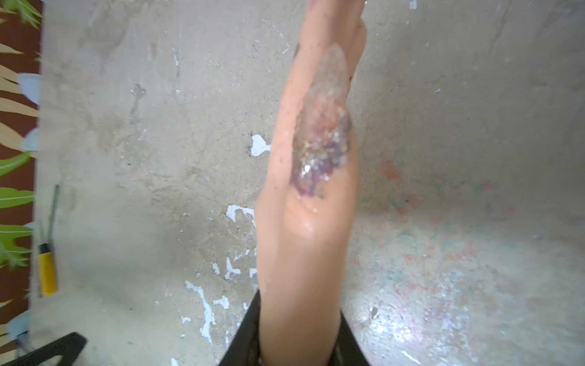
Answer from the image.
[request] What's the depth to point (184, 95) in cm? Just the number.
[reply] 25.8
[request] Point (446, 264) and point (209, 325): which is further from the camera?
[reply] point (209, 325)
[request] How big is the depth gap between point (181, 48) and point (381, 242) in cm? Just the number.
[reply] 9.9
[request] Which sits further from the lens, point (57, 199) or point (193, 193)?
[reply] point (57, 199)
[request] What distance is there between point (57, 199) and point (381, 242) in cm? Just the number.
[reply] 57.3
[request] How far are point (181, 48) and point (446, 264) from each other in cm? Just the number.
[reply] 35.0
